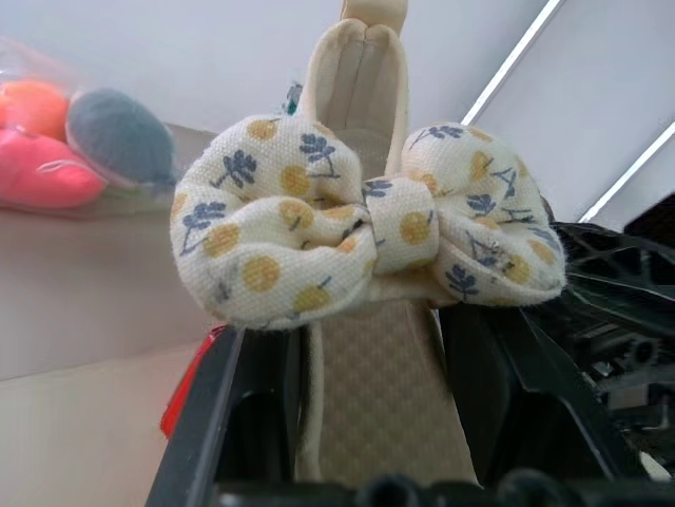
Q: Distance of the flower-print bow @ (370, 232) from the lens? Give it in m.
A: approx. 0.063 metres
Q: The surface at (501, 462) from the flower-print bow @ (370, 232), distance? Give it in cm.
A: approx. 4.3 centimetres
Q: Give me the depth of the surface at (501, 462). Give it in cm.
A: approx. 6.7 centimetres
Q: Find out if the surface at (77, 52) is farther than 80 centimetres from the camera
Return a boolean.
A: false
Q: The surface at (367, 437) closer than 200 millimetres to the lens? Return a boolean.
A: true
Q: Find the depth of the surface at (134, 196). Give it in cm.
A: approx. 35.8 centimetres
